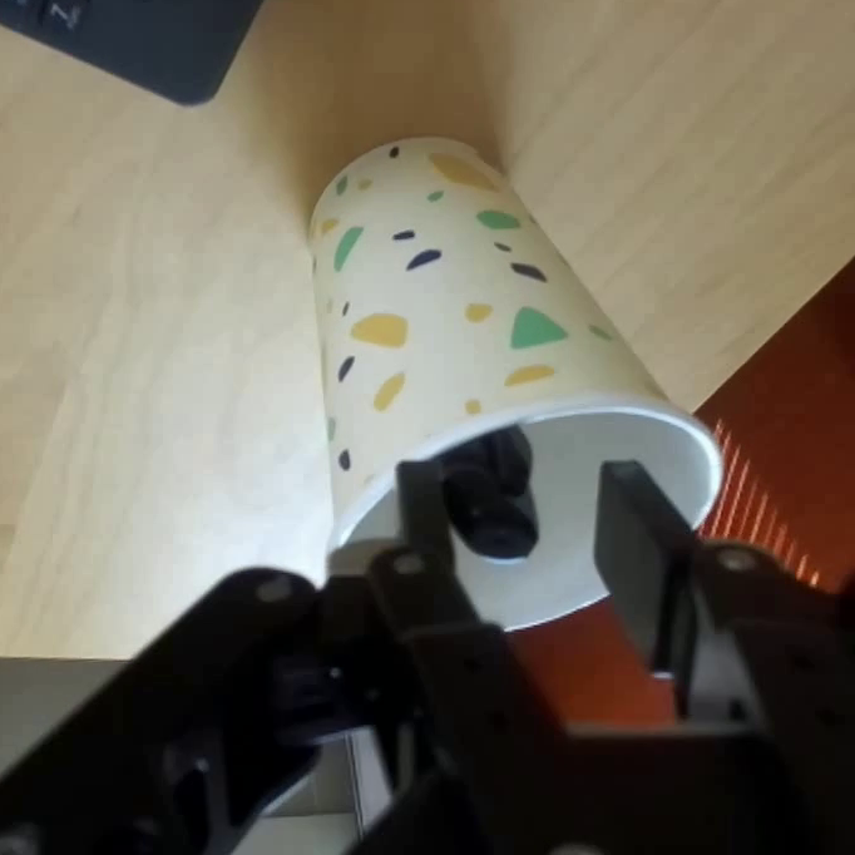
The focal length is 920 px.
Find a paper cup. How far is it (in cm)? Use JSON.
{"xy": [473, 345], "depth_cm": 18.2}
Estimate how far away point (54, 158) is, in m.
0.229
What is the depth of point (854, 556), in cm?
93.7
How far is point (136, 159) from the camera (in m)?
0.233
